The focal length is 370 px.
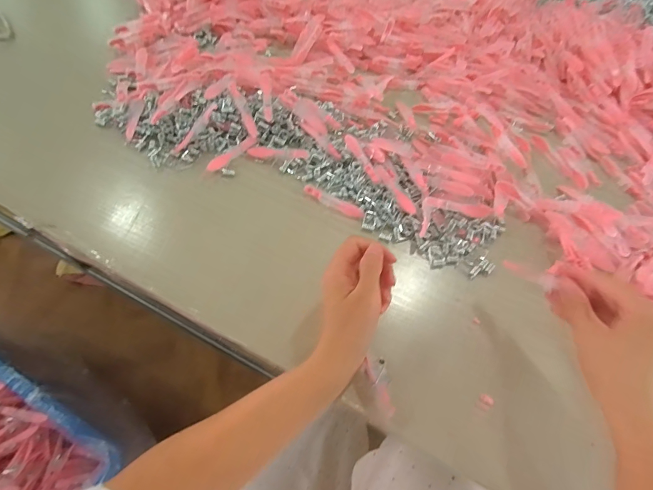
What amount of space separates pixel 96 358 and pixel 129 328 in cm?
11.2

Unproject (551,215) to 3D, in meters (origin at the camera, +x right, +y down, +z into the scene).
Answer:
(0.267, -0.035, 0.439)

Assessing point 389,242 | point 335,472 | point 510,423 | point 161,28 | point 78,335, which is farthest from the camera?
point 78,335

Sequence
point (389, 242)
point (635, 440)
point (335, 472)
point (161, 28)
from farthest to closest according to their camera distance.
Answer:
point (161, 28) → point (335, 472) → point (389, 242) → point (635, 440)

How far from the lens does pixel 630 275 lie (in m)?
0.399

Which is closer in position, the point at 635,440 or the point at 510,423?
the point at 635,440

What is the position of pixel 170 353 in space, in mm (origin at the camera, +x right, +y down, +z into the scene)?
(-446, 310, 1055)

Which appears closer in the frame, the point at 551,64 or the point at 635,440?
the point at 635,440

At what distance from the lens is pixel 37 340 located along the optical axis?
1044 millimetres

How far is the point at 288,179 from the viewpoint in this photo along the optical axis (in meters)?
0.467

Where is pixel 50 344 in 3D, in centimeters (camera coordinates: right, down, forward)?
(-77.6, 28.1, 103.9)

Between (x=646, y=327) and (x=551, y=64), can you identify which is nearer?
(x=646, y=327)

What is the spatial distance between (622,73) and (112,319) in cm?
132.1

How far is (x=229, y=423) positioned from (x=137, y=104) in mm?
412

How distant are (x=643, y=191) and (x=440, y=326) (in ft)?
1.143

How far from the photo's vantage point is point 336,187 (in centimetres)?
45.0

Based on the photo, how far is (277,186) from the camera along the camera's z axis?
0.468 metres

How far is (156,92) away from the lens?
48.0cm

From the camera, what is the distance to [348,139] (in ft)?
1.551

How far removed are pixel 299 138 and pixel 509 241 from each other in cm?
29.0

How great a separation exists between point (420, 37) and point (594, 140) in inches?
11.96

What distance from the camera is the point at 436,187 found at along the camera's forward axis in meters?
0.450

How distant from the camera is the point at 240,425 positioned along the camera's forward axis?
0.280 metres
